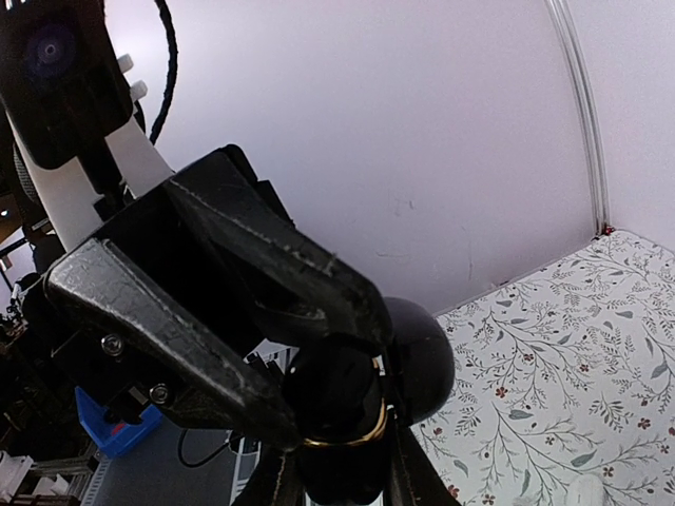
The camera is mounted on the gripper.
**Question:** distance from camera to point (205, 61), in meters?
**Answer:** About 0.532 meters

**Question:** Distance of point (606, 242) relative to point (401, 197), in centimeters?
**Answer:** About 46.2 centimeters

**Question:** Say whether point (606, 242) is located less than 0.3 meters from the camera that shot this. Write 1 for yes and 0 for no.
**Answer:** 0

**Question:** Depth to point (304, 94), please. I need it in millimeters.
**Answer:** About 570 millimeters

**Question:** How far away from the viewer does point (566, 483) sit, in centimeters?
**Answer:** About 28.1 centimeters

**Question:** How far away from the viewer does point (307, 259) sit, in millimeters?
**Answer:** About 66 millimeters

